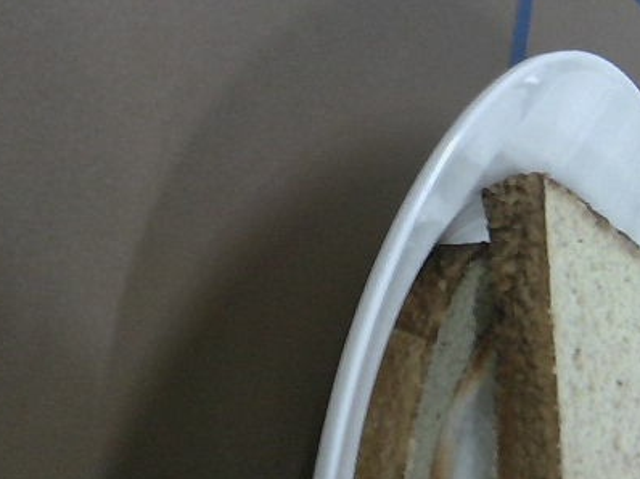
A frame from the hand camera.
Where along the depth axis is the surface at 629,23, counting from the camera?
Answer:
Approx. 0.322 metres.
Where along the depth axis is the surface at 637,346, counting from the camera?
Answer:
Approx. 0.221 metres.
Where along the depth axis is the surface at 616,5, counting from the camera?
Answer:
Approx. 0.311 metres.
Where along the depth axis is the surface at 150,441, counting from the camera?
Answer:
Approx. 0.146 metres.
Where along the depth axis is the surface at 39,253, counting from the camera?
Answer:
Approx. 0.125 metres.
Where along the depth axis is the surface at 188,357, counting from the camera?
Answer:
Approx. 0.152 metres.
